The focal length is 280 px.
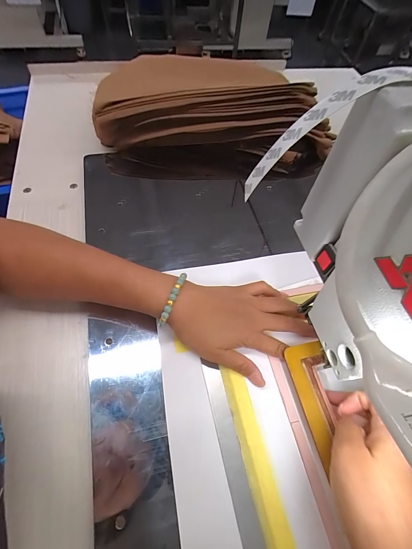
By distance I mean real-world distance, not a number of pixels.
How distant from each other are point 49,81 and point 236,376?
2.316 feet

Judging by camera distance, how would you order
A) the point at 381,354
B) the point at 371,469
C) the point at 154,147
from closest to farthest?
the point at 381,354
the point at 371,469
the point at 154,147

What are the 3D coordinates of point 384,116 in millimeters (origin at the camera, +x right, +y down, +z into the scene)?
(96, -86, 151)

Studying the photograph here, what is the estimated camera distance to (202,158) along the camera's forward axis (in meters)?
0.501

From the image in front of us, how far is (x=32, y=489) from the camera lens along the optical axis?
254mm

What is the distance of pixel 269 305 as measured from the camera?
0.327m

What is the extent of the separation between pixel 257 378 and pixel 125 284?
0.170 m

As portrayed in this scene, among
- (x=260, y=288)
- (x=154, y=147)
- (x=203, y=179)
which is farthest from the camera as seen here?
(x=203, y=179)

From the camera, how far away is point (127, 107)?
430mm

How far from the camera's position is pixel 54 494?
25.4 cm

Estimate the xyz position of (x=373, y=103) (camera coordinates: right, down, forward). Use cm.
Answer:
(9.2, -9.4, 15.3)

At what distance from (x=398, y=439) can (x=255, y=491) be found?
6.98 inches

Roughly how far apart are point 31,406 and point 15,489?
0.068 metres

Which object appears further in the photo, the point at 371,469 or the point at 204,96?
the point at 204,96

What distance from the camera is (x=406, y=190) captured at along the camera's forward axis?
14.0cm

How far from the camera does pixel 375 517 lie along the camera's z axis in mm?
176

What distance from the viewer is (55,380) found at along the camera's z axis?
29.6 cm

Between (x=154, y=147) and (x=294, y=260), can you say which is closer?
(x=294, y=260)

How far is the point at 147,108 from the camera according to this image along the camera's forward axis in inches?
16.84

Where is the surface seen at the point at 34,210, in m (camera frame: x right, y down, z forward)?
(-0.261, -0.098, 0.425)

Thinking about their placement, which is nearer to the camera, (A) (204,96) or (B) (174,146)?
(A) (204,96)

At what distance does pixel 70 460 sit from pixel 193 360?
0.148 metres

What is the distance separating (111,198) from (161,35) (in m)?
2.302
